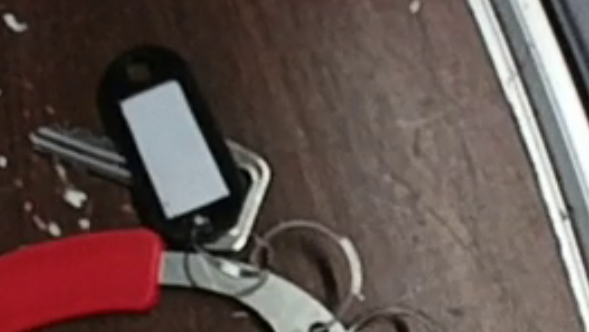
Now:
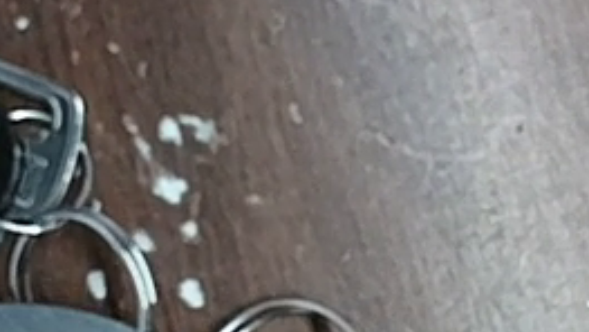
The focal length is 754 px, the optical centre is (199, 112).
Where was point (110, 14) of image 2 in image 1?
[51, 90]
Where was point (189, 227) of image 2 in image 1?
[84, 222]
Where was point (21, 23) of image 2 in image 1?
out of view
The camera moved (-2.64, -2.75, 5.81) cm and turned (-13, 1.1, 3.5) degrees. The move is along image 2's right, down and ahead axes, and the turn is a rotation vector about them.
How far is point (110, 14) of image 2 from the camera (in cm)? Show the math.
Match in image 1: (51, 90)
Lens distortion: small
Corrected for the turn = (51, 90) rotated by (13, -1.1, -3.5) degrees = (24, -76)
Parallax in y = -76 - 14 = -90 px
Pixels from centre = -76 - 112 = -188 px
Depth = (focal length · move down - pixels from centre · move ahead) / parallax = (754 · (-2.75) - (-188) · 5.81) / (-90) = (-2073.5 - (-1092.28)) / (-90) = -981.22 / (-90) = 10.9 cm
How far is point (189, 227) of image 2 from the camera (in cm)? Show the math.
Match in image 1: (84, 222)
Lens distortion: small
Corrected for the turn = (84, 222) rotated by (13, -1.1, -3.5) degrees = (72, 57)
Parallax in y = 57 - 227 = -170 px
Pixels from centre = 57 - 112 = -55 px
Depth = (focal length · move down - pixels from centre · move ahead) / parallax = (754 · (-2.75) - (-55) · 5.81) / (-170) = (-2073.5 - (-319.55)) / (-170) = -1753.95 / (-170) = 10.3 cm
